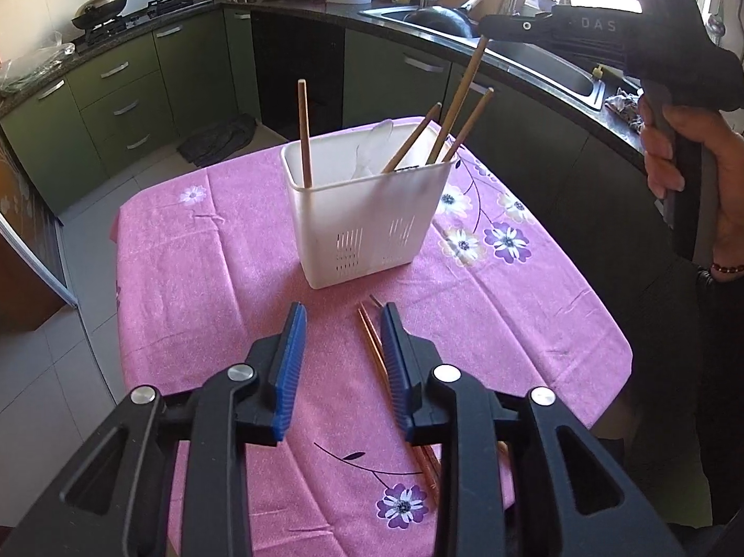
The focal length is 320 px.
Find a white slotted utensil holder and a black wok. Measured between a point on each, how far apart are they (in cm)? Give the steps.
White slotted utensil holder: at (366, 226), depth ≈ 29.0 cm
Black wok: at (442, 20), depth ≈ 84.9 cm
Difference across the image ≈ 76.1 cm
Depth difference = 84.9 − 29.0 = 55.9 cm
Straight-line distance = √(difference across the image² + depth difference²) = √(76.1² + 55.9²) = 94.4 cm
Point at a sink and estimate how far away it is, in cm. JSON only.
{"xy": [544, 59], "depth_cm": 83.4}
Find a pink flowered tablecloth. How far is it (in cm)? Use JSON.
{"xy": [199, 268], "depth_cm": 36.8}
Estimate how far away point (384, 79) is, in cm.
94.7
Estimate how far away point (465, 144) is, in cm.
86.3
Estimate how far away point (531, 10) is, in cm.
84.8
